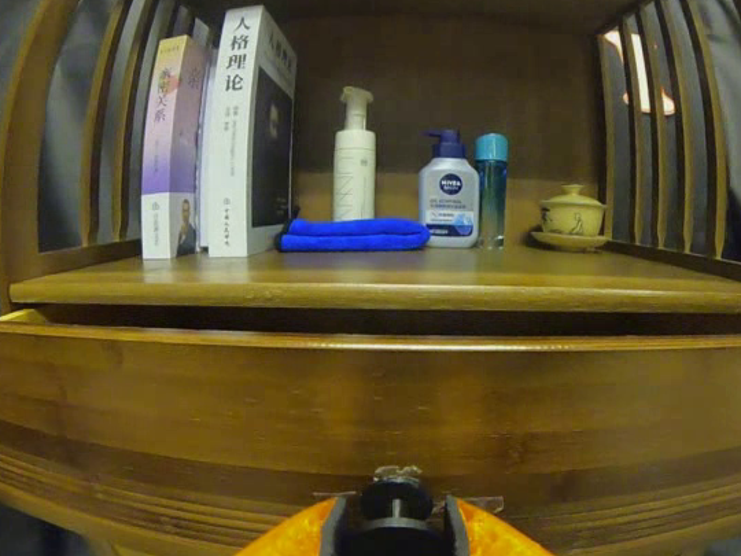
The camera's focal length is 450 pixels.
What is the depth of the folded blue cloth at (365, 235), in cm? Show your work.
Real size ≈ 13.1 cm
Opposite edges: (280, 235), (428, 235)
Size in pixels = 428 - 280 = 148 px
Depth = focal length · real size / size in pixels = 450 · 13.1 / 148 = 39.8 cm
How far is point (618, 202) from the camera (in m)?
0.487
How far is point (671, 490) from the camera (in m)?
0.159
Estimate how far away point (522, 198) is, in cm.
52.7
